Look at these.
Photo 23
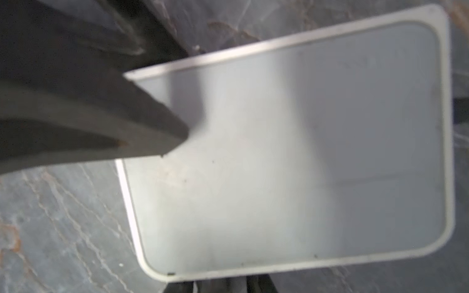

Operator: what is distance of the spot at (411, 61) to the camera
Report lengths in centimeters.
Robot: 6.6
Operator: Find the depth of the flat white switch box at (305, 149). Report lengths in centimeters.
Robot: 6.8
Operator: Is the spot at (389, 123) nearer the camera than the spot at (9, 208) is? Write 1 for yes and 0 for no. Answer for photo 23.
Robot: 1
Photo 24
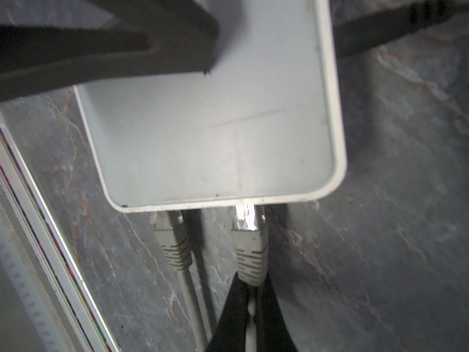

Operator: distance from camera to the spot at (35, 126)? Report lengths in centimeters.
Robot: 15.4
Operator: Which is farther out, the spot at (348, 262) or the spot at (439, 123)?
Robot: spot at (348, 262)
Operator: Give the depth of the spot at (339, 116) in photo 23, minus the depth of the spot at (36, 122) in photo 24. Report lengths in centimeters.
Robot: -8.5
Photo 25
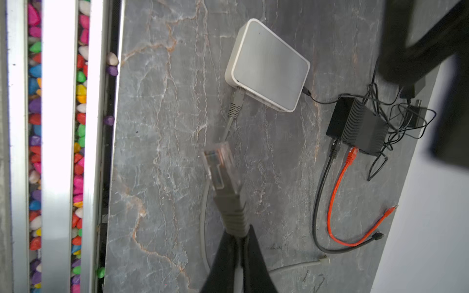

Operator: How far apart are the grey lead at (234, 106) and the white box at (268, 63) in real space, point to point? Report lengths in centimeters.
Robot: 6.4
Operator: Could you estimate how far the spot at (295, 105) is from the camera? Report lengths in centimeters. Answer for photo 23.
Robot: 6.7
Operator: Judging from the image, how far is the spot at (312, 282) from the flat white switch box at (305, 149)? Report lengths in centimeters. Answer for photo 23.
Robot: 6.6
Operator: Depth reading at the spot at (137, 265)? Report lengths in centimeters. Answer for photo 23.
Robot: 9.9
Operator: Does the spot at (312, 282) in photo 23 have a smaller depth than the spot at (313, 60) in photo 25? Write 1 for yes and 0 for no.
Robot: 1
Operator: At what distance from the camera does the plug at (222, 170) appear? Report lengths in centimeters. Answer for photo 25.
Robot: 7.2
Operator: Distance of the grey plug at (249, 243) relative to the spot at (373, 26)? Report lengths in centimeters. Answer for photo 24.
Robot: 8.0
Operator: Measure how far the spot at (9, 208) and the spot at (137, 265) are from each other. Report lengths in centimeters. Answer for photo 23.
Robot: 6.9
